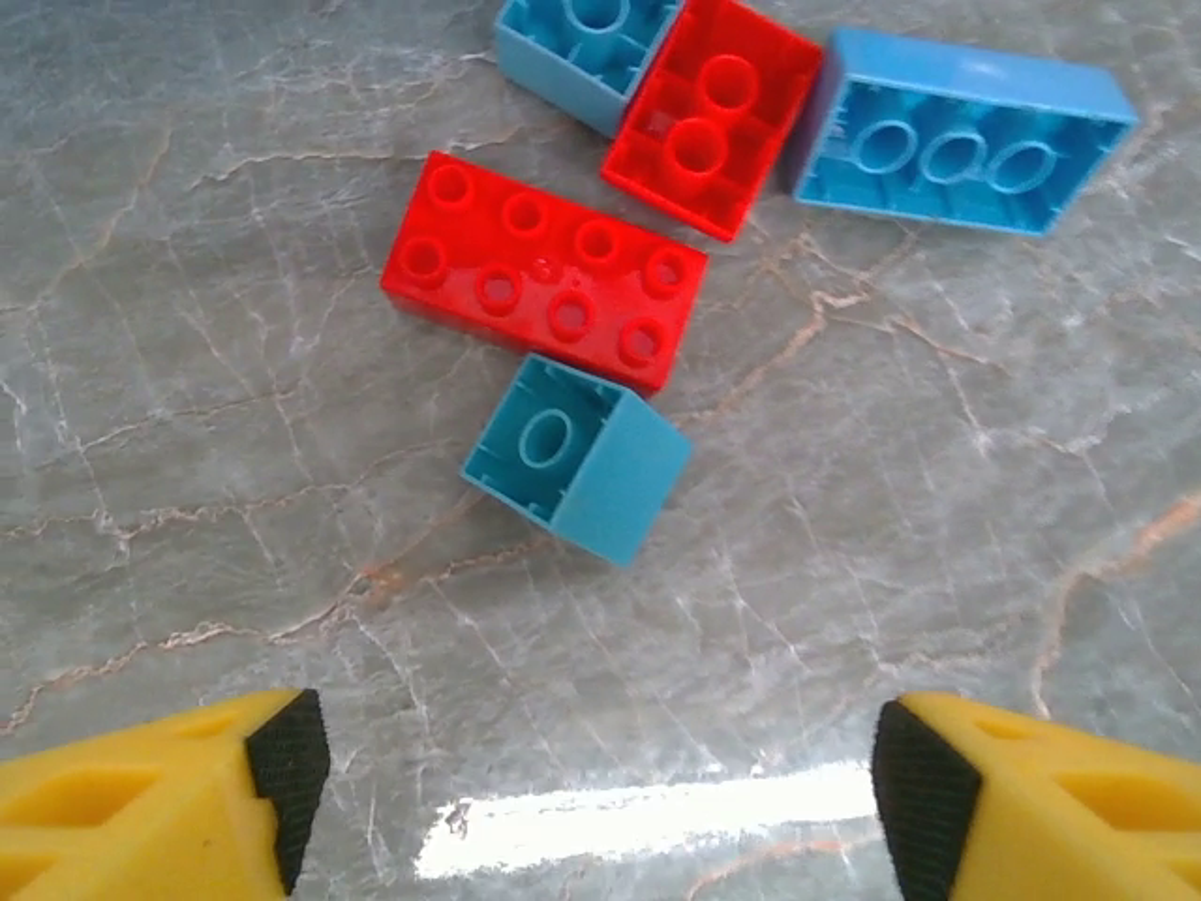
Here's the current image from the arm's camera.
If you cut the photo in half but wanted to keep the long blue brick at (965, 132), which half would you keep, right or left?
=> right
Tallying items from right to left across the image, does the smaller red brick at (714, 119) get tallied before the long blue brick at (965, 132)?
=> no
